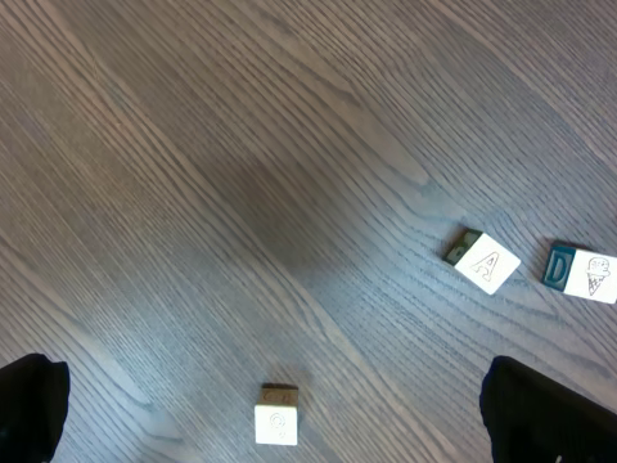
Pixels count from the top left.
- how far is the hand from the stray cube at x=275, y=409 at the finger tips
Use inches. Roughly is fine.
- 9 inches.
